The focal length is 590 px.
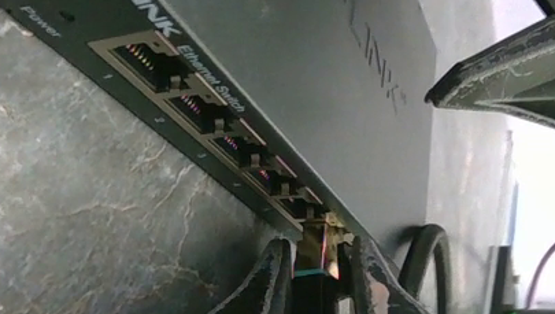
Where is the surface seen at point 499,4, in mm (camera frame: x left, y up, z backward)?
(-243, 167, -635)

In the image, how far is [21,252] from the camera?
9.1 centimetres

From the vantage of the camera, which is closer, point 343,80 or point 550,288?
point 343,80

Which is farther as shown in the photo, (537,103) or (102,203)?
(537,103)

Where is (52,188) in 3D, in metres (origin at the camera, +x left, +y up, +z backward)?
(0.035, -0.005, -0.097)

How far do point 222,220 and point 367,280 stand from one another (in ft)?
0.140

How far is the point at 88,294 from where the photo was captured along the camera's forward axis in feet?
0.333

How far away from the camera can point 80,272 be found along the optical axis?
0.100 m

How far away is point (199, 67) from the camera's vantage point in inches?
3.75

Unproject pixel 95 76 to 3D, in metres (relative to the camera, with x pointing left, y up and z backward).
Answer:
(0.031, 0.014, -0.104)

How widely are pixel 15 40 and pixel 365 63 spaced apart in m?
0.091

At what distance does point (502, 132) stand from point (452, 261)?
0.997 feet

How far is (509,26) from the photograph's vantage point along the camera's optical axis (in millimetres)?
648

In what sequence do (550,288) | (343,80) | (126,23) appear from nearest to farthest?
1. (126,23)
2. (343,80)
3. (550,288)

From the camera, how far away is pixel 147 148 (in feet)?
0.385

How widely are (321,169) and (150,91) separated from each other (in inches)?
1.61

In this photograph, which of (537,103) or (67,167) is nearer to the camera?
(67,167)

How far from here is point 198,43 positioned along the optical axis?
3.53 inches

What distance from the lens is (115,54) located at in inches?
3.77

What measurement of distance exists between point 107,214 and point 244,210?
4.6 centimetres

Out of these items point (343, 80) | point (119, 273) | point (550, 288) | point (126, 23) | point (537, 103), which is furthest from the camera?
point (550, 288)

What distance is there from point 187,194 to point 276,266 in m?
0.025

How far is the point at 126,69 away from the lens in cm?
9.9
